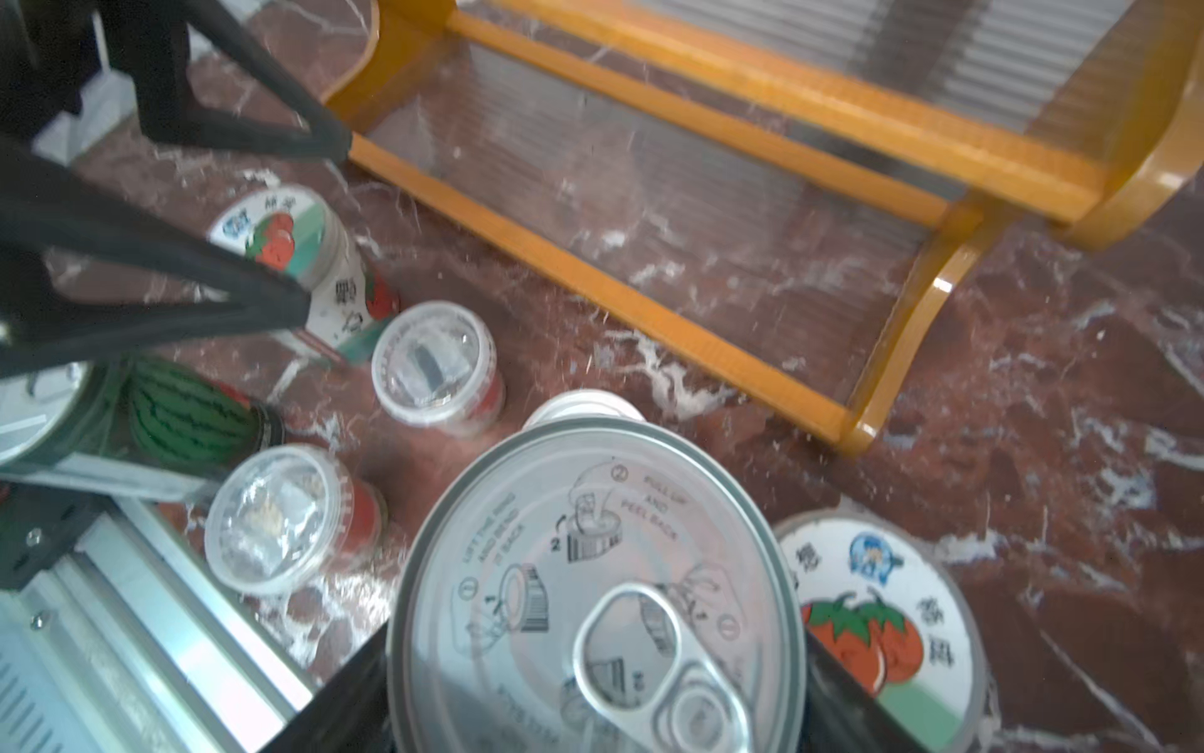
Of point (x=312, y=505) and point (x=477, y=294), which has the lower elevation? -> point (x=477, y=294)
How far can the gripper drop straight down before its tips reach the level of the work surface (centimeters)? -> 16.5 cm
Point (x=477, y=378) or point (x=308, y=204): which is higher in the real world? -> point (x=308, y=204)
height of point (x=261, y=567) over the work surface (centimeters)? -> 6.1 cm
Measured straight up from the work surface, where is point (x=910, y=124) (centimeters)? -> 16.0 cm
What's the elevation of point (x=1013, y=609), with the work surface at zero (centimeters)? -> 0.0 cm
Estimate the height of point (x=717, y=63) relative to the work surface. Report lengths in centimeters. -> 16.0 cm
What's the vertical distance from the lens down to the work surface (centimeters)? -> 27.2 cm
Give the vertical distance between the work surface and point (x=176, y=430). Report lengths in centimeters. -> 7.2 cm
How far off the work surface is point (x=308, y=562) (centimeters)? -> 6.3 cm
